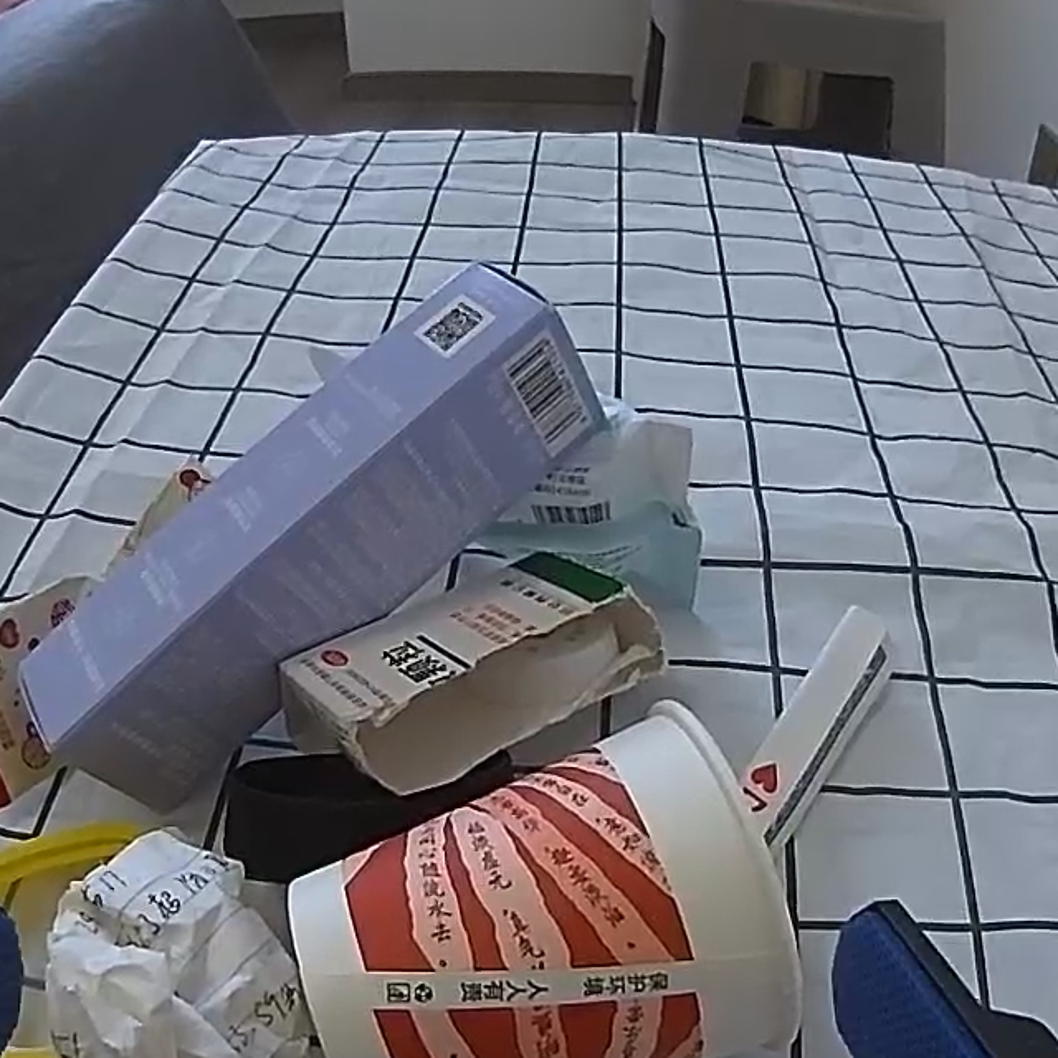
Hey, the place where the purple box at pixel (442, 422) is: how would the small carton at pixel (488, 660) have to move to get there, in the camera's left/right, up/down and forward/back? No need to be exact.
Left: 0.01 meters, up: 0.05 meters and back: 0.01 meters.

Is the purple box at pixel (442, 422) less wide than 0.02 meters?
No.

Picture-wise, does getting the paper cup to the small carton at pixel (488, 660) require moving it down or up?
Up.

